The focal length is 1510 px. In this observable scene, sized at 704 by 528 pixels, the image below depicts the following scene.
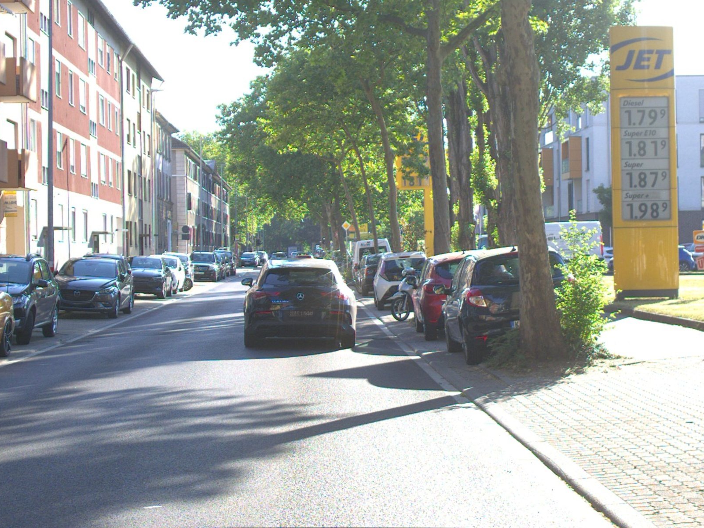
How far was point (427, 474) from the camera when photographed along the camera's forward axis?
1034 cm

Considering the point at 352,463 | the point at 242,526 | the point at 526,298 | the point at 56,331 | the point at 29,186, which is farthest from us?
the point at 29,186

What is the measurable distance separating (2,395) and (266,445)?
5.92 metres

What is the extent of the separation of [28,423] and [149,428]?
1.49 metres

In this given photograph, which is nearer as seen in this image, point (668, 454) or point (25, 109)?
point (668, 454)

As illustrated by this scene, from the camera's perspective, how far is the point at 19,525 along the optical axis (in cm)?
827

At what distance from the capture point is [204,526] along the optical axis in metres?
8.24

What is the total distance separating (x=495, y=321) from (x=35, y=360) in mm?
7439

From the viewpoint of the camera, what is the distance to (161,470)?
10227 mm

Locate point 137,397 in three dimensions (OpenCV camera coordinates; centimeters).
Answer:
(-222, 138, 1562)

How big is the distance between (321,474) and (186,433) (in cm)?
235

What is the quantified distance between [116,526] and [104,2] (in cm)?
6052

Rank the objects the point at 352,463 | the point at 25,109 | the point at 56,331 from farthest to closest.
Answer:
the point at 25,109, the point at 56,331, the point at 352,463

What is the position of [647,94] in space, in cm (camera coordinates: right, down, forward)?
(641, -365, 3281)

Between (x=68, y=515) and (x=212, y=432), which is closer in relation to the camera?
(x=68, y=515)

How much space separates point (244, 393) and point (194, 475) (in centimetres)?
598

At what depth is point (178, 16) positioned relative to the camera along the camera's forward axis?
32.6 metres

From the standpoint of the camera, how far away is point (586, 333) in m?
18.5

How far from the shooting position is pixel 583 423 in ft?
43.2

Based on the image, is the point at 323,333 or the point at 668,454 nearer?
the point at 668,454

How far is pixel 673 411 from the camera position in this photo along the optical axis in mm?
13436

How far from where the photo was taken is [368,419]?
1374cm

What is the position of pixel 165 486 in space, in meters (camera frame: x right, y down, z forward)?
(-1.18, 1.40, 9.53)
